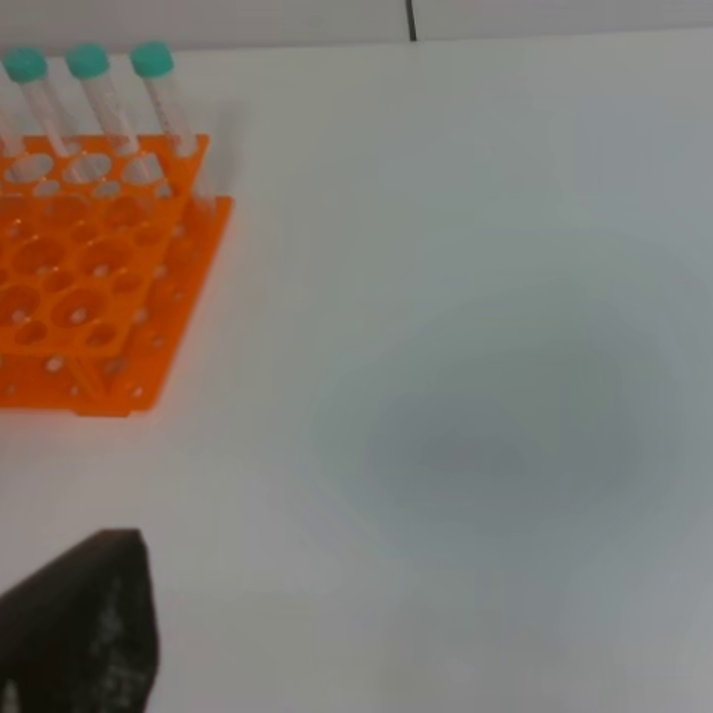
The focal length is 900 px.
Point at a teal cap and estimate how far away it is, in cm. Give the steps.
Position in the image: (152, 58)
Edges: (133, 66), (169, 54)
Span in the image = sqrt((169 - 133)^2 + (66 - 54)^2) = 38 px
Actual span: about 1.9 cm
Depth = focal length * actual span / span in the image = 900 * 1.9 / 38 = 45.0 cm
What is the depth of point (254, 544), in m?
0.41
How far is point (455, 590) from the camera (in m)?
0.39
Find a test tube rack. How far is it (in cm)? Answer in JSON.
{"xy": [106, 256], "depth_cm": 47.4}
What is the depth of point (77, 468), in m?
0.44
